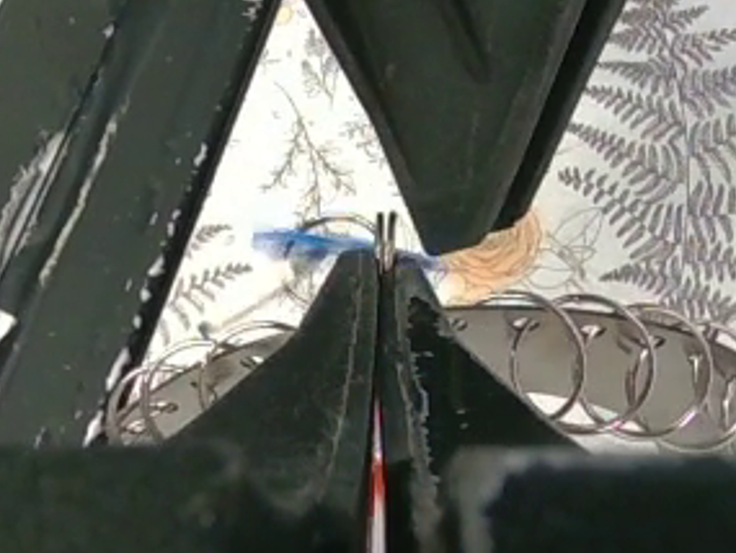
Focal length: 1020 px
the spot at pixel (207, 182) depth value (millimetres) ... 411
est. distance the spot at pixel (34, 133) to the spot at pixel (729, 406) (millimetres) ... 295
the spot at pixel (437, 174) → the spot at pixel (207, 96) length (millimetres) ... 258
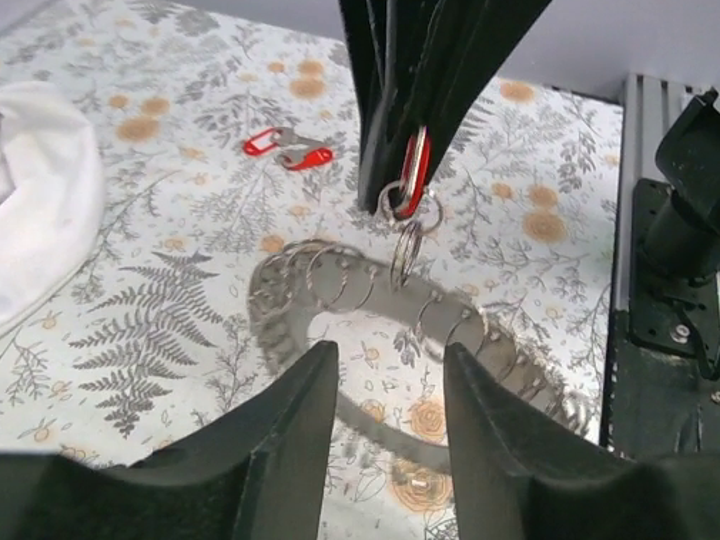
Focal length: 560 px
the spot at pixel (307, 120) depth value (millimetres) ... 584
est. distance the spot at pixel (53, 389) to the spot at pixel (66, 331) (millimetres) ... 48
the spot at pixel (307, 120) → the spot at pixel (32, 3) length (millimetres) ... 419
